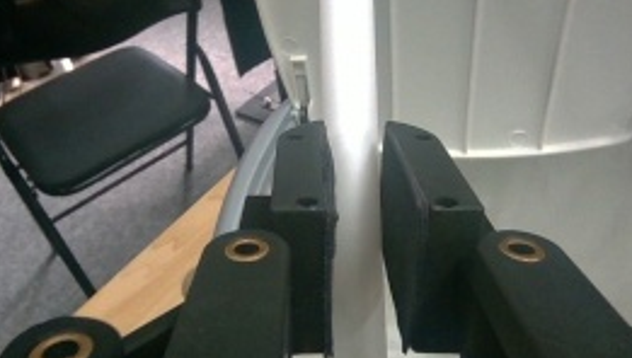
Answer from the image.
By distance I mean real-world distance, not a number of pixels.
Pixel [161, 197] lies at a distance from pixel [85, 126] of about 48 centimetres.
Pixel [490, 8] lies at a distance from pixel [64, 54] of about 77 centimetres.
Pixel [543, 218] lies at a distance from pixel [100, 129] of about 87 centimetres.
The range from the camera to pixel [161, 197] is 144 centimetres.
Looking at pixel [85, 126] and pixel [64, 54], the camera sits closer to pixel [64, 54].
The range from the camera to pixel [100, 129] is 97 centimetres.
